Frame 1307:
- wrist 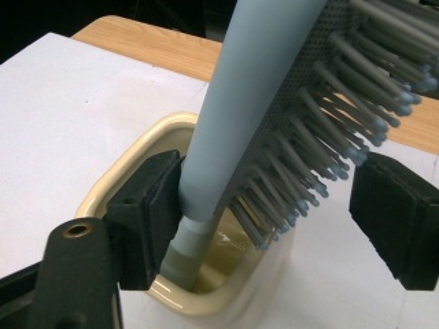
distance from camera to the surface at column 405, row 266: 7.4 cm.
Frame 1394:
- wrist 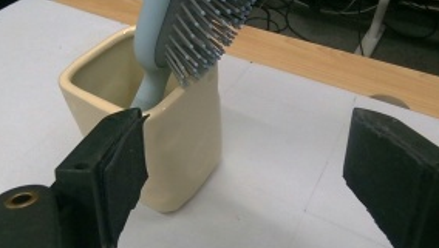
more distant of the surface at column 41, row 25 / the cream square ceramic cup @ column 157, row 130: The surface at column 41, row 25.
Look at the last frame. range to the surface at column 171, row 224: 25.1 cm.
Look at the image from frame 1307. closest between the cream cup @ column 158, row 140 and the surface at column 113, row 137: The cream cup @ column 158, row 140.
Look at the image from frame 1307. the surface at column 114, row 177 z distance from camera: 14.3 cm.
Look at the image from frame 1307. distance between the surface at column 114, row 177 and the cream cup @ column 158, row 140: 2.9 cm.
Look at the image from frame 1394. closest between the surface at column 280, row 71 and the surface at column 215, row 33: The surface at column 215, row 33.
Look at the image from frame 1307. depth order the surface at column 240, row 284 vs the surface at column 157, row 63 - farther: The surface at column 157, row 63.
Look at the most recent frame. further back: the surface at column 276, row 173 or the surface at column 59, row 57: The surface at column 59, row 57.
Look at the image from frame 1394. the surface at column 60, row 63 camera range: 40.1 cm.
